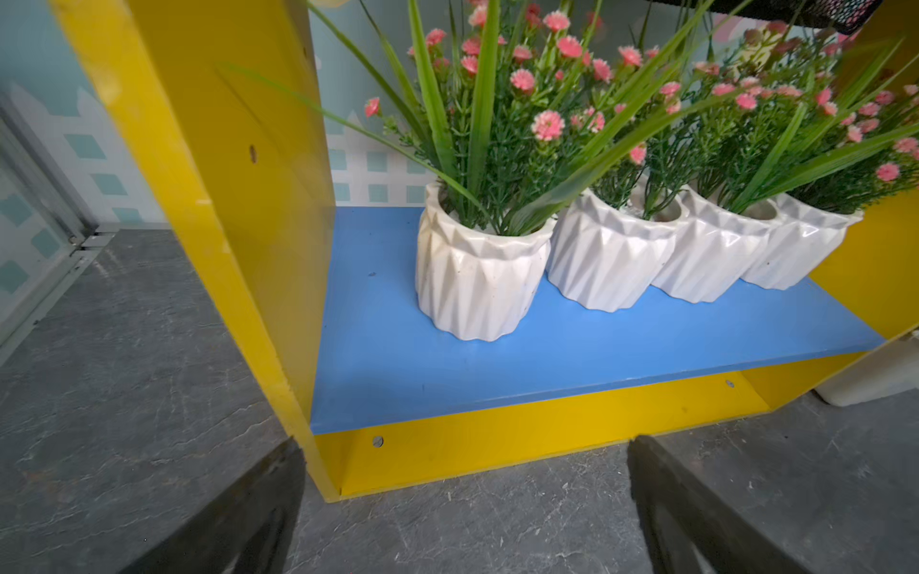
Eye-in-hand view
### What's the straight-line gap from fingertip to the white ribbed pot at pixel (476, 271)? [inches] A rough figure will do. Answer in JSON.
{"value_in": 4}

